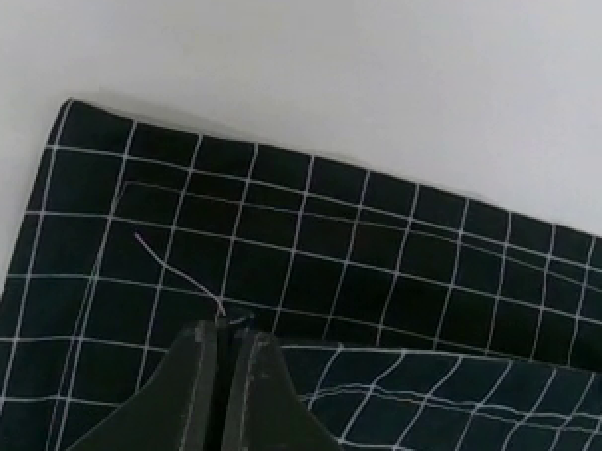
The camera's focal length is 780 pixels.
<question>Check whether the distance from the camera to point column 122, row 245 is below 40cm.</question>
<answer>yes</answer>
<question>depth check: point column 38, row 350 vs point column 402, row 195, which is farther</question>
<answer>Point column 402, row 195 is the more distant one.</answer>
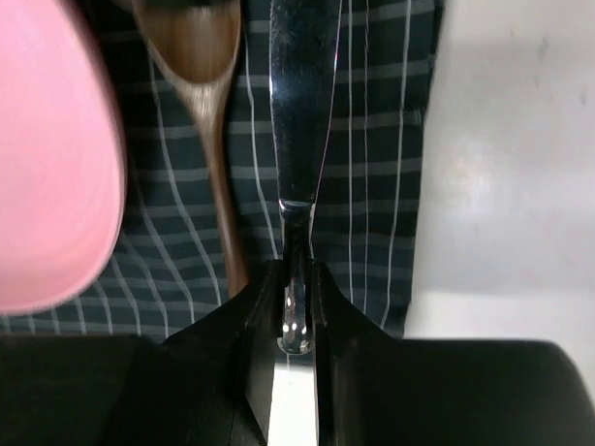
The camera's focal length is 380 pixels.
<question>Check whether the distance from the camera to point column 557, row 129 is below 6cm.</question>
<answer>no</answer>
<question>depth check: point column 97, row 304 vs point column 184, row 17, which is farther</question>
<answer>Point column 97, row 304 is the more distant one.</answer>
